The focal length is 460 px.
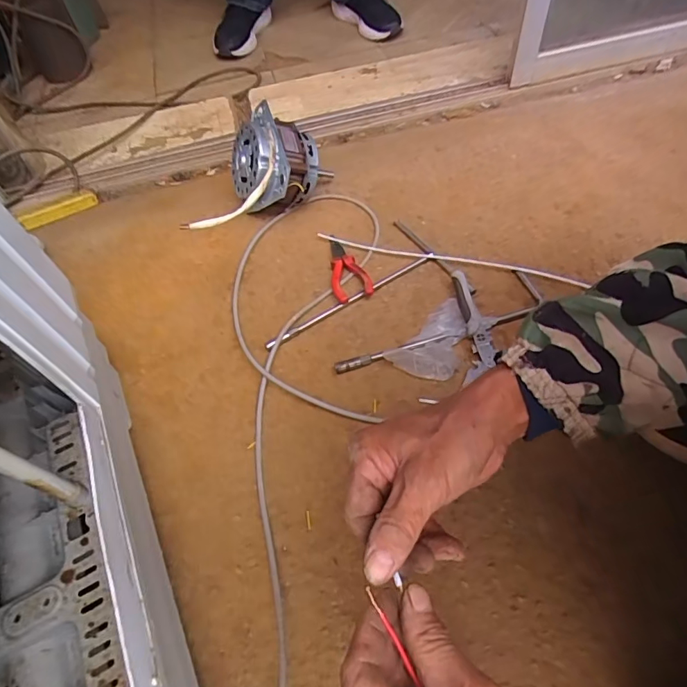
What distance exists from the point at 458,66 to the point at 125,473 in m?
1.09

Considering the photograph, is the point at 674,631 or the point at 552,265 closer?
the point at 674,631

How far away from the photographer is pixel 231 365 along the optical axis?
0.63 meters

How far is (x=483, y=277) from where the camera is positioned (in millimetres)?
661

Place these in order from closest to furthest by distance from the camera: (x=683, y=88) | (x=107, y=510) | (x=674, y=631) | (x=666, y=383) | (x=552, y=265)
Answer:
(x=666, y=383) → (x=107, y=510) → (x=674, y=631) → (x=552, y=265) → (x=683, y=88)

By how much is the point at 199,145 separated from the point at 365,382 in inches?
27.73

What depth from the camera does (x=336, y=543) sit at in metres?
0.50

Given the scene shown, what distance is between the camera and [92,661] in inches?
14.91

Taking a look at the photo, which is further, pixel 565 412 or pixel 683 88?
pixel 683 88

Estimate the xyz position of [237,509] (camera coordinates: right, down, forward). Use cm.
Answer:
(-11.7, 18.1, 52.3)

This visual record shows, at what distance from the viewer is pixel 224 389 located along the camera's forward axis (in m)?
0.61

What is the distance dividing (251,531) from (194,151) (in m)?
0.80

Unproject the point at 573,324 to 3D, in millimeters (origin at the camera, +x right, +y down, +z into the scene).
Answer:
(146, -12, 291)

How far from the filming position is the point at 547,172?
2.507 ft

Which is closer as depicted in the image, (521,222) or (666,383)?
(666,383)

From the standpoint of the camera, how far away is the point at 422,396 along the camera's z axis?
56.9 cm

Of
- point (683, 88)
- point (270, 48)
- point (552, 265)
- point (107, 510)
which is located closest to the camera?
point (107, 510)

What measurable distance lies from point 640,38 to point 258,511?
1.21 metres

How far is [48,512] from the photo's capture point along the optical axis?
1.536 ft

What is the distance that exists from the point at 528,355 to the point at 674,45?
1136 mm

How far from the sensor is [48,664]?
1.317 feet

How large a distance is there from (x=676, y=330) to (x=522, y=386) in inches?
3.62

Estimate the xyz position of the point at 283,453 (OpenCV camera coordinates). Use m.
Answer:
(-0.071, 0.129, 0.555)
